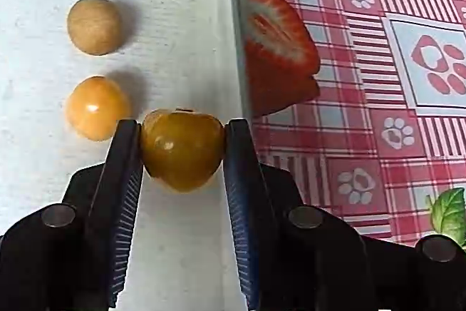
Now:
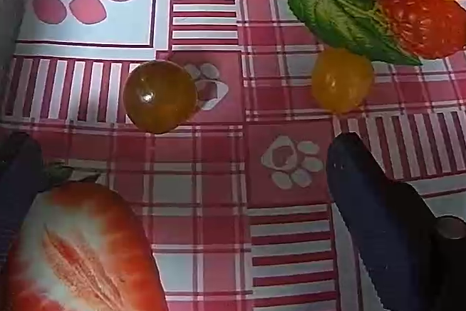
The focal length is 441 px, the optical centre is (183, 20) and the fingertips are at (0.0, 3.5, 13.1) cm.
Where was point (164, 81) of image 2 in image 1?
out of view
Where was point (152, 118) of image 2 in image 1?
out of view
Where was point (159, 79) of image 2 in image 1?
out of view
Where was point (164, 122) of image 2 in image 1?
out of view
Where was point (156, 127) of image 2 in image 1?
out of view
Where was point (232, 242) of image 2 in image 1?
[340, 24]
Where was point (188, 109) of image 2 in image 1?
out of view
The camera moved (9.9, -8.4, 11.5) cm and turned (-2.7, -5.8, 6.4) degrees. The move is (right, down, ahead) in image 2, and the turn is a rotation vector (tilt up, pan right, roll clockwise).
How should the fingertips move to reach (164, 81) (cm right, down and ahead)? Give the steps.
Same point in image 1: out of view, so can't triangulate
Estimated depth ≈ 12.8 cm
Right of the camera = (x - centre x) * depth / focal length = (164 - 183) * 12.8 / 441 = -0.6 cm
Down from the camera = (y - centre y) * depth / focal length = (81 - 20) * 12.8 / 441 = 1.8 cm
From the fingertips = (right, down, depth) - fingertips = (-0.6, 1.8, 12.8) - (0.0, 3.5, 13.1) = (-0.6, -1.7, -0.3) cm
Between the fingers? maybe
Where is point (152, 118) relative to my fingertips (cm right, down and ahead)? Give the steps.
Same point in image 1: out of view, so can't triangulate
Estimated depth ≈ 12.6 cm
Right of the camera = (x - centre x) * depth / focal length = (152 - 183) * 12.6 / 441 = -0.9 cm
Down from the camera = (y - centre y) * depth / focal length = (118 - 20) * 12.6 / 441 = 2.8 cm
From the fingertips = (right, down, depth) - fingertips = (-0.9, 2.8, 12.6) - (0.0, 3.5, 13.1) = (-0.9, -0.7, -0.5) cm
Between the fingers? yes
